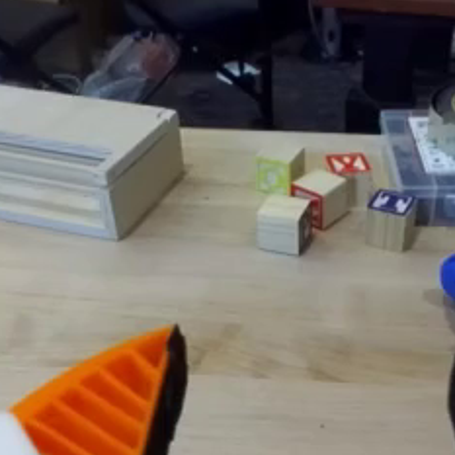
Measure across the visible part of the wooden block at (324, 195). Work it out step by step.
Actual span: about 3.9 cm
Opposite edges: (308, 172), (339, 217)
Span in the image = sqrt((339 - 308)^2 + (217 - 172)^2) = 55 px
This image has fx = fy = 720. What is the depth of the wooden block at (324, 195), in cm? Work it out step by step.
Depth = focal length * actual span / span in the image = 720 * 3.9 / 55 = 51.1 cm
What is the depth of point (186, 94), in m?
2.891
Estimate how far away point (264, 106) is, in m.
2.607
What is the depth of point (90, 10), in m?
2.762
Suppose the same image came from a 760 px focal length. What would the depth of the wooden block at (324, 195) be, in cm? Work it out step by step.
Depth = focal length * actual span / span in the image = 760 * 3.9 / 55 = 53.9 cm
